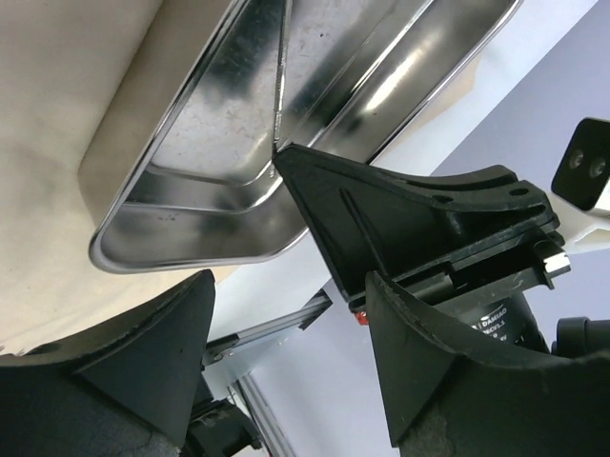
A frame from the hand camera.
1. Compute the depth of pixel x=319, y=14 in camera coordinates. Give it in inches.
7.5in
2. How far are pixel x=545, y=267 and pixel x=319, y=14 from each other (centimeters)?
15.9cm
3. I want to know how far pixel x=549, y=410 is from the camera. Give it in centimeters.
4.3cm
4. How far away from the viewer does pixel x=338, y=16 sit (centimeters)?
19.8cm
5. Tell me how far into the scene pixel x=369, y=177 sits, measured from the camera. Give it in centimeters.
17.6cm
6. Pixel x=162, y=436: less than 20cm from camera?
yes
